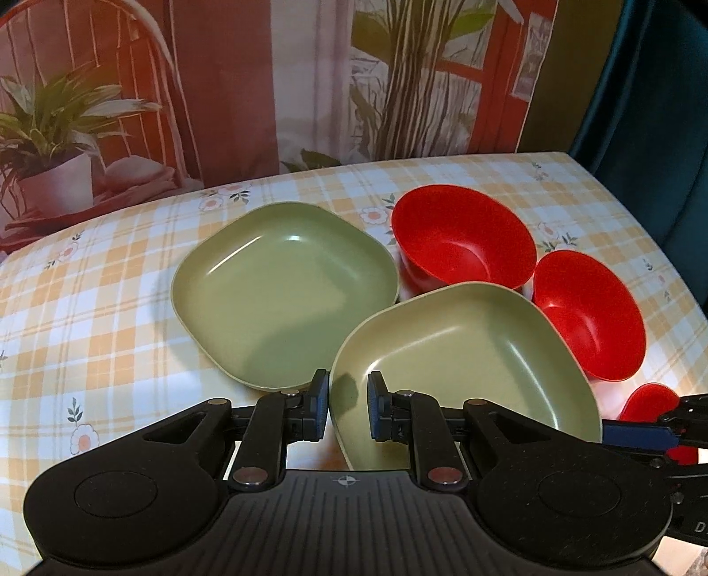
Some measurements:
Q: how far away is the spot at (83,319) from the camera in this shot
(in cm) Just the number.
A: 22.8
Q: Depth reading at the spot at (321,132)? (in cm) Just the number.
A: 40.3
Q: How far is the spot at (282,293) from the spot at (492,273)? (in cm) Just the number.
A: 17.7
Q: What's the camera depth reading for the spot at (241,326)? (in cm) Just the number.
A: 23.5
Q: Which is at a greater distance from the camera, the spot at (492,273) or the spot at (336,350)?
A: spot at (492,273)
Q: distance from the spot at (321,132) to the spot at (241,326)? (in cm) Just the number.
A: 29.8
Q: I'd like to know the distance between the spot at (336,350) and the spot at (83,319). (in cm) Just the number.
A: 23.0
Q: Compute the depth of the spot at (282,293) in camera coordinates. (in cm) Just the number.
A: 25.2
